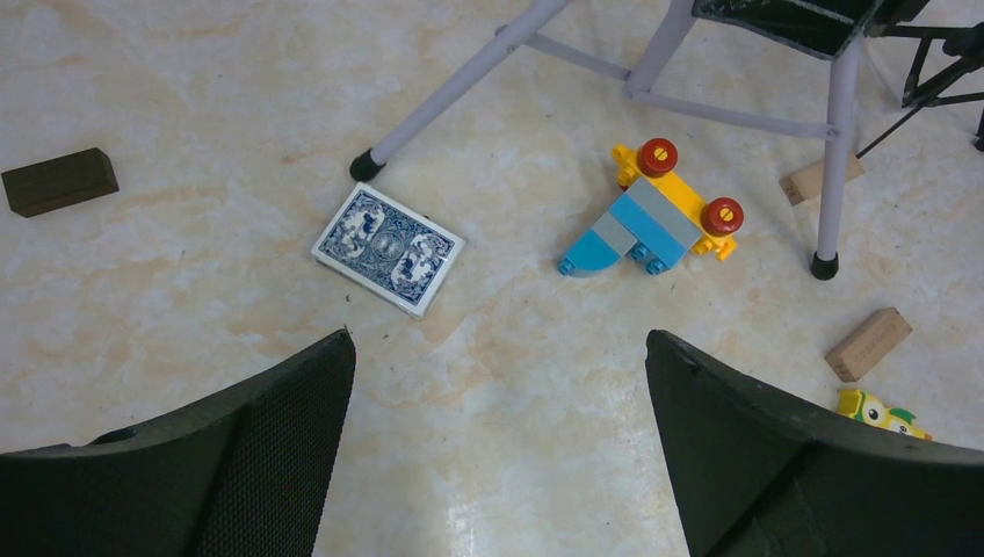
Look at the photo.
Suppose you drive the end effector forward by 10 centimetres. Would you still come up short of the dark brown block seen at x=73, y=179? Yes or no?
Yes
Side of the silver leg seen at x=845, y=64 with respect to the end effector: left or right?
Right
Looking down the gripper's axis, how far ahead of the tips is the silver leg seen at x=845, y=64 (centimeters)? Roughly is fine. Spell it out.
Nineteen centimetres
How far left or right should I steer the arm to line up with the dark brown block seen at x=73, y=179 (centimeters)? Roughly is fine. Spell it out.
Left: twenty-nine centimetres
